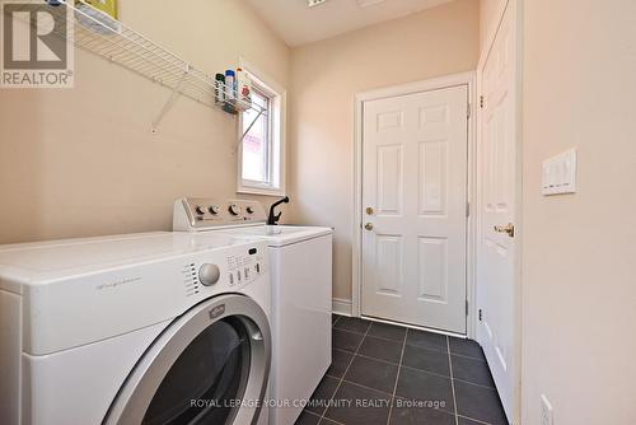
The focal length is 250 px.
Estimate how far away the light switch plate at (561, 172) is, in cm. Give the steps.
Edges: (563, 151), (563, 194)
True size ~ 12.9 cm
Size in pixels = 194 - 151 = 43 px
Distance from the camera = focal length * true size / size in pixels = 250 * 12.9 / 43 = 75.0 cm
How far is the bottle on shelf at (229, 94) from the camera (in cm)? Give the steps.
Edges: (229, 69), (230, 113)
True size ~ 28.3 cm
Size in pixels = sqrt((230 - 229)**2 + (113 - 69)**2) = 44 px
Distance from the camera = focal length * true size / size in pixels = 250 * 28.3 / 44 = 160.8 cm
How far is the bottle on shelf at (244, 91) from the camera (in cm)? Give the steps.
Edges: (242, 67), (243, 110)
True size ~ 29.2 cm
Size in pixels = sqrt((243 - 242)**2 + (110 - 67)**2) = 43 px
Distance from the camera = focal length * true size / size in pixels = 250 * 29.2 / 43 = 169.8 cm
